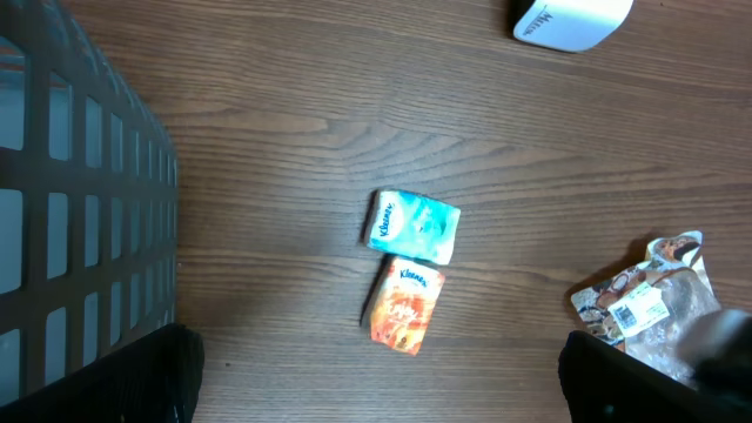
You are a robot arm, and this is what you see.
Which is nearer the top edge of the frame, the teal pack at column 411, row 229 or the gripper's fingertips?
The teal pack at column 411, row 229.
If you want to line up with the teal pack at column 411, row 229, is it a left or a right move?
Right.
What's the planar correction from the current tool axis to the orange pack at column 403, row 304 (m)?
0.022 meters to the right; 0.145 meters down.
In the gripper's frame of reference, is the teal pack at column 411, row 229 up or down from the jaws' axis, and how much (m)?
0.085 meters down.
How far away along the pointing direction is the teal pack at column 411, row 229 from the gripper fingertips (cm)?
21.7 centimeters.
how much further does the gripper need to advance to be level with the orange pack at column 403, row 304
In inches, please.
7.5 inches.
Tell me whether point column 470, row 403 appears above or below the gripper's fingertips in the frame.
Below.
